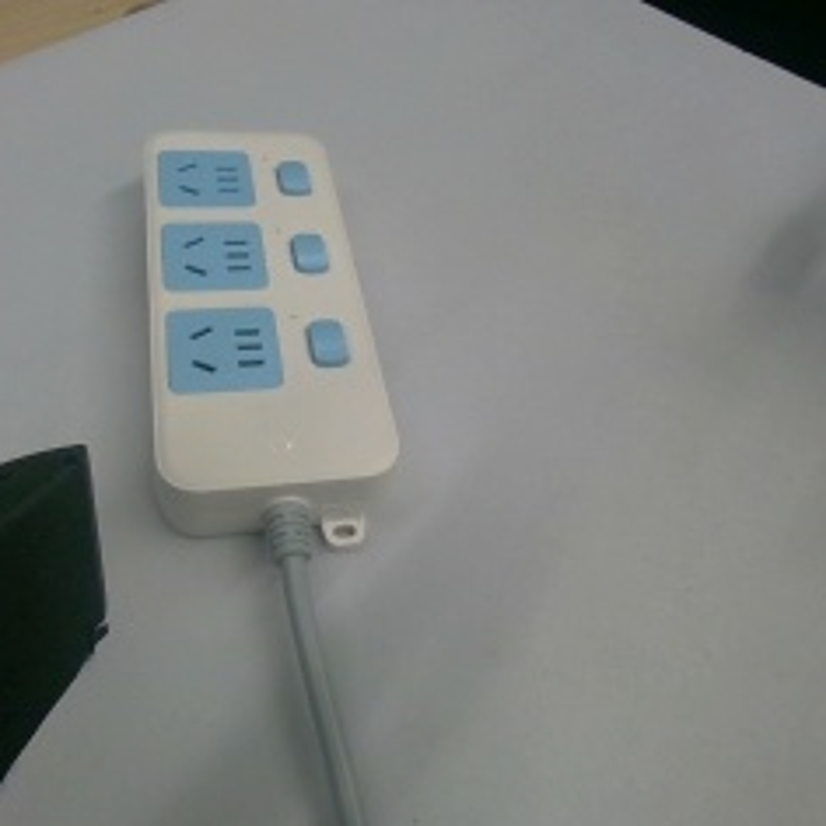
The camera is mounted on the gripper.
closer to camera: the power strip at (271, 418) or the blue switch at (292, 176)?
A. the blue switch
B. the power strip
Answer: B
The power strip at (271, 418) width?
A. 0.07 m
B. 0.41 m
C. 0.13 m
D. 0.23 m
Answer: A
